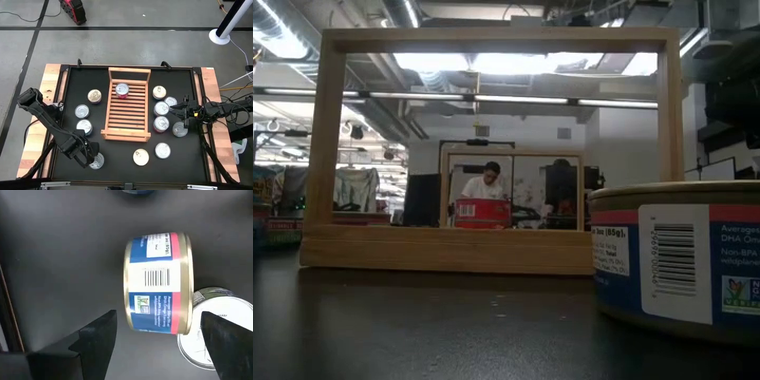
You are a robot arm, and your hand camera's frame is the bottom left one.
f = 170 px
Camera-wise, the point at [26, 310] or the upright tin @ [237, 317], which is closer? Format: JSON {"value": "upright tin @ [237, 317]"}
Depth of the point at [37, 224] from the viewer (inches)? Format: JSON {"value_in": 7.4}
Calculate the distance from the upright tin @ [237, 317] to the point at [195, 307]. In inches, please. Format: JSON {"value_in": 1.7}
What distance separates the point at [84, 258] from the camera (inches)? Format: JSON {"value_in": 7.7}
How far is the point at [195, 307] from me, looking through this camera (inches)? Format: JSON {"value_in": 6.4}
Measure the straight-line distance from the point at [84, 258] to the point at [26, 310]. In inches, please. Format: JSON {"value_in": 4.1}
